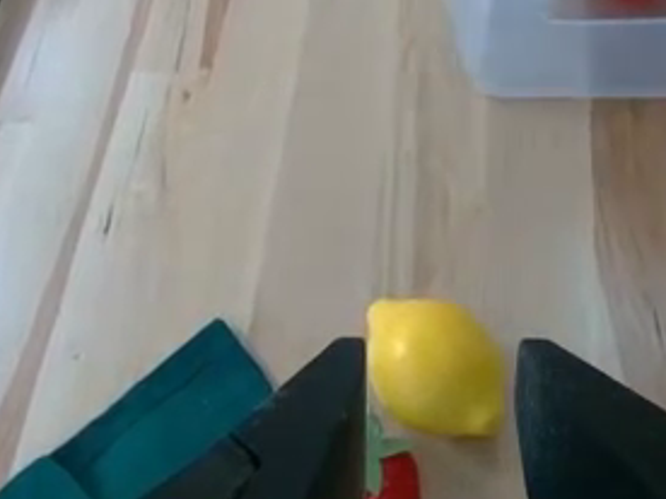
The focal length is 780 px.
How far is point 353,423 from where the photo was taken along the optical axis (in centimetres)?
8.2

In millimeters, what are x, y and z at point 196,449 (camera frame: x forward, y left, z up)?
(295, 50, -74)

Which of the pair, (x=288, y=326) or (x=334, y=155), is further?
(x=334, y=155)

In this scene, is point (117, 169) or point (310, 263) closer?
point (310, 263)

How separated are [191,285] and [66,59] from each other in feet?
0.528

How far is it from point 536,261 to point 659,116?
0.084 metres

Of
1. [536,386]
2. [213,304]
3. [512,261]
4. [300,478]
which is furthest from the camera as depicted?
[213,304]

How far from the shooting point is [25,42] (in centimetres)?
42.8

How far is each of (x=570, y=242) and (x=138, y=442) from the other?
0.183 meters

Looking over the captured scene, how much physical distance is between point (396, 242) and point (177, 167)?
0.370ft

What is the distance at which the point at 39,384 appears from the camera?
329 mm

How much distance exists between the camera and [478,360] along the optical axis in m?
0.262

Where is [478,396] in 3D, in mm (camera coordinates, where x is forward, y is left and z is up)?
(259, -49, -49)

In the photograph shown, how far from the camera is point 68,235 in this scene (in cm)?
36.0

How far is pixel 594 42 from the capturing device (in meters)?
0.296

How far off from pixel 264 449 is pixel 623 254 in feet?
0.824

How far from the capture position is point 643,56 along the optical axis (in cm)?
29.8

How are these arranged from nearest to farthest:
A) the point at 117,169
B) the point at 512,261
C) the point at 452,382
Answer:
1. the point at 452,382
2. the point at 512,261
3. the point at 117,169

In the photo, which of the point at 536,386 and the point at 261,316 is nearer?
the point at 536,386

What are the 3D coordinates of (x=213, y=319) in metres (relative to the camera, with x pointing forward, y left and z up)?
(0.323, 0.048, -0.028)

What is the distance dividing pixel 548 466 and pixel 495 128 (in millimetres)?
260

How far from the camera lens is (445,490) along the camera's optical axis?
271 millimetres

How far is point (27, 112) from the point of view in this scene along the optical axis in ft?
1.322
